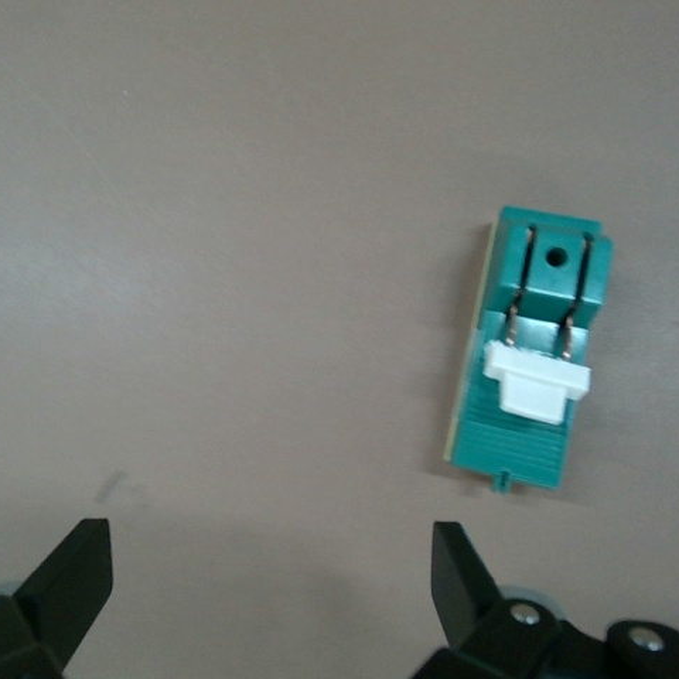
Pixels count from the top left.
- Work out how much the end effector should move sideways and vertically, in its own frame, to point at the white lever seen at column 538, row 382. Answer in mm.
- Go 100 mm to the right and 44 mm up.
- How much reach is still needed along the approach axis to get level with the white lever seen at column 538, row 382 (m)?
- The white lever seen at column 538, row 382: 0.052 m.
